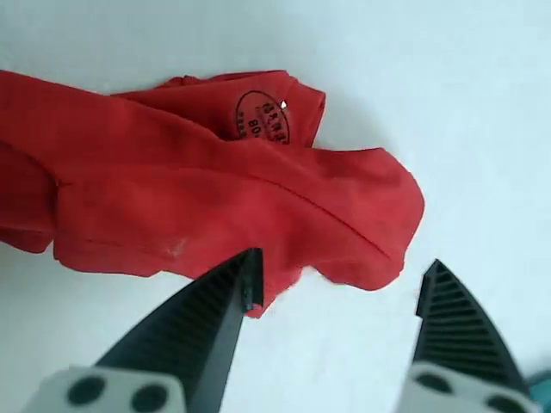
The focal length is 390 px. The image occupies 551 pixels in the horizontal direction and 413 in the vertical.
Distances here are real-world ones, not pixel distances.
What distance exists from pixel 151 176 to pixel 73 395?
3.89 inches

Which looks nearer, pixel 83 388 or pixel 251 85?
pixel 83 388

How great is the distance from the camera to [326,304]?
20.7 cm

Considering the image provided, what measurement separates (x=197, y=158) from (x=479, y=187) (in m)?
0.14

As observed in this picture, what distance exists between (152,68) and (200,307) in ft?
0.39

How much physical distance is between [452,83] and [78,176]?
17.2 centimetres

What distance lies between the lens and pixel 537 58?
19.2 centimetres

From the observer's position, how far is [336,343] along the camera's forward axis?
21.3 cm

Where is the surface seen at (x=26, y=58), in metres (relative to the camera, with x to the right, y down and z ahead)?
(-0.110, -0.063, 0.165)

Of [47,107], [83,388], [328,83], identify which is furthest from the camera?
[328,83]

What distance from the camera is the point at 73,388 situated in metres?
0.07

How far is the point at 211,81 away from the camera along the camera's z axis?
0.568 ft

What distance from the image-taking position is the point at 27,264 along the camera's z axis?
0.19 m

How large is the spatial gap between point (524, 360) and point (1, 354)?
11.26 inches

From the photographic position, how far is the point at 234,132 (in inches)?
6.48

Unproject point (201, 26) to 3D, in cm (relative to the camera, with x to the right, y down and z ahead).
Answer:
(-3.6, -7.9, 17.1)

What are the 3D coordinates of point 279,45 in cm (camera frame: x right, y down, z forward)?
(-0.2, -7.4, 17.7)

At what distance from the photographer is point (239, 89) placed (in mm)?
162

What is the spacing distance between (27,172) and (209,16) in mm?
99

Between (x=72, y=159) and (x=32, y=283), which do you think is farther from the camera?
(x=32, y=283)

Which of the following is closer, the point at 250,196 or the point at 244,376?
the point at 250,196

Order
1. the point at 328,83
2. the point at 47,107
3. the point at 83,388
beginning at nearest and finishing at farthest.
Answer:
the point at 83,388 → the point at 47,107 → the point at 328,83

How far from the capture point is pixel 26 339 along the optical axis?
0.20 metres
